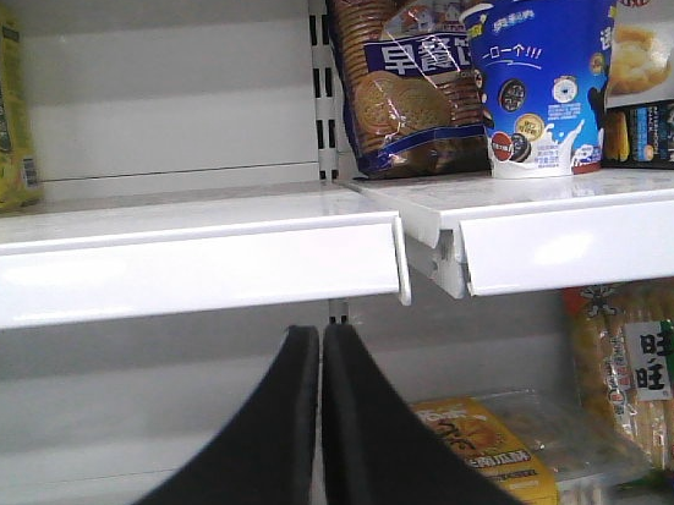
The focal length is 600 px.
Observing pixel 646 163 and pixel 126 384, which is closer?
pixel 646 163

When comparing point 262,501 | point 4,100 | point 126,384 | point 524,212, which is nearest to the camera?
point 262,501

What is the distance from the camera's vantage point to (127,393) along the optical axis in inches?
23.82

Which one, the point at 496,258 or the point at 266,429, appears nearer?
the point at 266,429

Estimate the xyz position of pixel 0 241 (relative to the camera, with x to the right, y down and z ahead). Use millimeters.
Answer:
(-138, -5, 246)

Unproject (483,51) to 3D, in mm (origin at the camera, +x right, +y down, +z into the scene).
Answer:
(91, -125, 371)

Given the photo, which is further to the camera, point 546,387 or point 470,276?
point 546,387

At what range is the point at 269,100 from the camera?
22.60 inches

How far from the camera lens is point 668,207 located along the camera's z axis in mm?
224

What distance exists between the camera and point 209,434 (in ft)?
2.033

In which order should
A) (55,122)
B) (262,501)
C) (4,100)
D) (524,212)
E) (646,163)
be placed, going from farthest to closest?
(55,122) → (4,100) → (646,163) → (524,212) → (262,501)

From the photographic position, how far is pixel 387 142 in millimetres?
479

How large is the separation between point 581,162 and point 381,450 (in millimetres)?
338

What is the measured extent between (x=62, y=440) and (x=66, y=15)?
0.410m

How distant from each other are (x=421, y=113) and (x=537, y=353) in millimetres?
304

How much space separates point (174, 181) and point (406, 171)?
0.766 ft

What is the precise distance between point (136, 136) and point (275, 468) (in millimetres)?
546

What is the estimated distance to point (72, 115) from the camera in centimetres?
55.6

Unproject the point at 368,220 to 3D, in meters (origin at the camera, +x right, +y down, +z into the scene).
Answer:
(0.013, -0.013, 0.243)

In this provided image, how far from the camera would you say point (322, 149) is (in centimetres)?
58.9

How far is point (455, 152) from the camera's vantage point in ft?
1.586

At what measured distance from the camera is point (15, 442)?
1.967ft

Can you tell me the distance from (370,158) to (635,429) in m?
0.346
